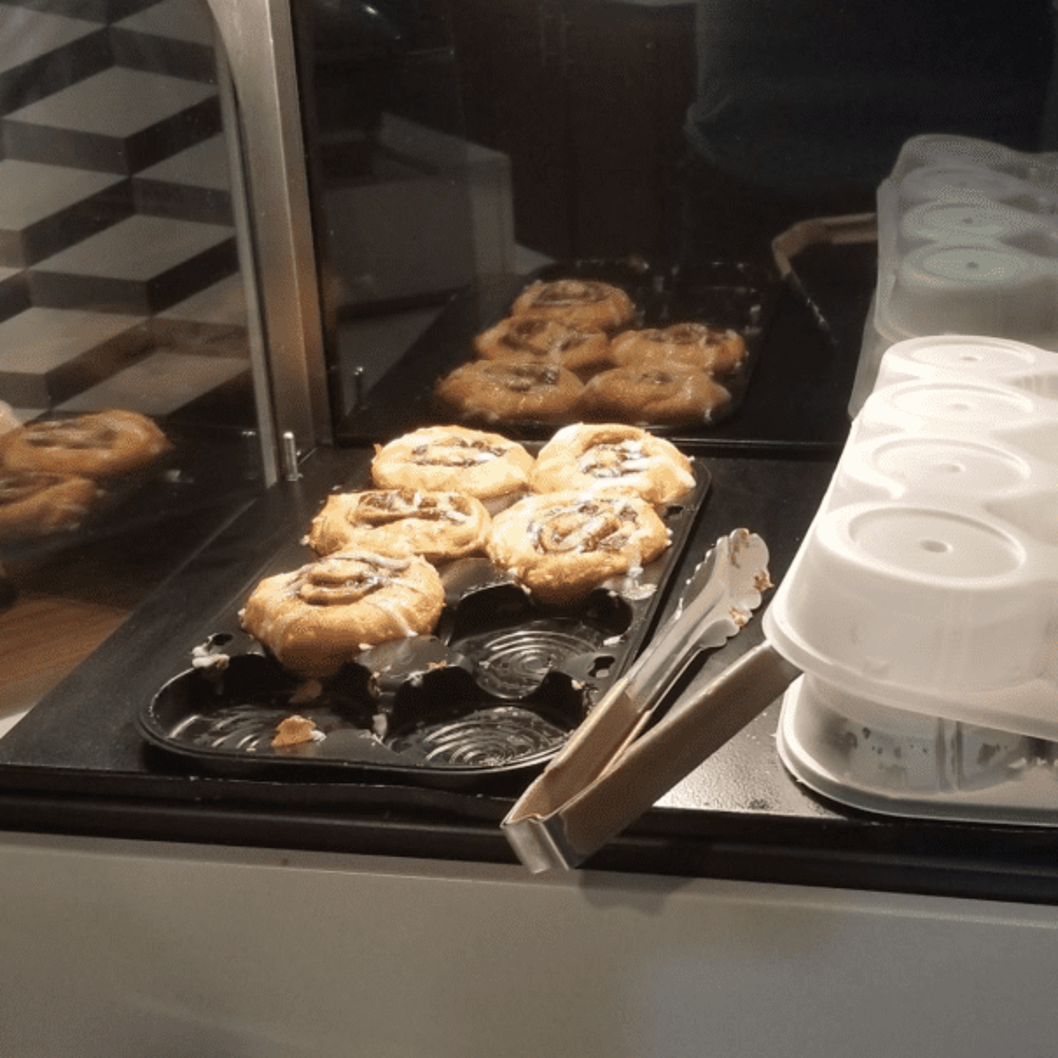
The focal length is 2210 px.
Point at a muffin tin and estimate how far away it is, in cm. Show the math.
Pixel: (422, 684)
Endpoints: (154, 744), (647, 625)
Apparent size = sqrt((647 - 154)^2 + (744 - 625)^2) = 507 px
Actual size: about 23.3 cm
Depth = focal length * actual size / apparent size = 2210 * 23.3 / 507 = 101.6 cm
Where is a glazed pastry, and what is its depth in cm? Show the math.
Pixel: (341, 609)
Endpoints: (245, 630), (439, 586)
Apparent size = sqrt((439 - 245)^2 + (630 - 586)^2) = 199 px
Actual size: about 9.4 cm
Depth = focal length * actual size / apparent size = 2210 * 9.4 / 199 = 104.4 cm
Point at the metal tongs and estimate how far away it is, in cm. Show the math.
Pixel: (626, 709)
Endpoints: (534, 871), (766, 551)
Apparent size = sqrt((766 - 534)^2 + (871 - 551)^2) = 395 px
Actual size: about 16.4 cm
Depth = focal length * actual size / apparent size = 2210 * 16.4 / 395 = 91.8 cm
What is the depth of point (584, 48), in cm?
121.7
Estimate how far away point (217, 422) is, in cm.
120.3
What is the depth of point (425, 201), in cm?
127.8
